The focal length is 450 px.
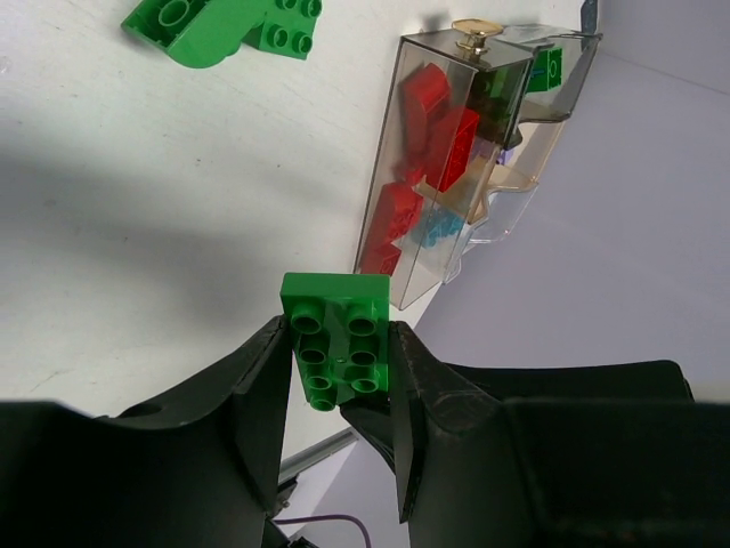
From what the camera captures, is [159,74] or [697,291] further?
[697,291]

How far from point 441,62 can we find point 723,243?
0.54 meters

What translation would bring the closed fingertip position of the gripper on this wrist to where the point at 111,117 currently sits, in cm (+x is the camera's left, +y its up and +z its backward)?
(9.7, 8.4, -3.6)

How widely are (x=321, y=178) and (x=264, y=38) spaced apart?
12.8 cm

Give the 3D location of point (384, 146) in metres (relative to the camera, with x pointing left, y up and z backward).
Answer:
(-0.022, 0.103, -0.349)

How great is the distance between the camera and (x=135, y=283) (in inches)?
9.52

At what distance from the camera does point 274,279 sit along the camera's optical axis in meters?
0.34

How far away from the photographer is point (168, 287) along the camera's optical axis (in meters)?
0.26

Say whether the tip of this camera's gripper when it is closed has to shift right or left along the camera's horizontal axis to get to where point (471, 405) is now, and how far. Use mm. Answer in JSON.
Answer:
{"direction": "right", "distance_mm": 25}

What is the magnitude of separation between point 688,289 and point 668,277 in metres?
0.03

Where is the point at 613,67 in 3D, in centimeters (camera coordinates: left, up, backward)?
(-38.0, 31.1, -65.5)

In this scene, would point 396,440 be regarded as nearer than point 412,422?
No

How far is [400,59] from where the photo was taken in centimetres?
30.7

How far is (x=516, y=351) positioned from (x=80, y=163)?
2.166 ft

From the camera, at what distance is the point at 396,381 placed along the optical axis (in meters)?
0.12

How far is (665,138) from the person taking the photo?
2.043 feet

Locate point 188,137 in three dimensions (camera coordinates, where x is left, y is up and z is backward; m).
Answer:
(0.082, 0.069, -0.218)

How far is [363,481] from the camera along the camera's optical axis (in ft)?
2.72

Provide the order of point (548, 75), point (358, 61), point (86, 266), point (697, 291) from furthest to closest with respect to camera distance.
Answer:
point (697, 291), point (548, 75), point (358, 61), point (86, 266)

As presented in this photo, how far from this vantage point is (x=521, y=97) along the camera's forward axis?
34.4 cm

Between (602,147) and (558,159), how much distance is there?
0.203ft

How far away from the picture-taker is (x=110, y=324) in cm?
24.4

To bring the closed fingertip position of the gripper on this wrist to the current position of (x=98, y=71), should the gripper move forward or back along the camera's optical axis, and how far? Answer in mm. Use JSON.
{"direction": "forward", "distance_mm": 22}

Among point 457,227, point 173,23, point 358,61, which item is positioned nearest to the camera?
point 173,23

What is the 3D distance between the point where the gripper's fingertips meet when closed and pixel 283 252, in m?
0.19

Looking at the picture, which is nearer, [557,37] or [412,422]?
[412,422]
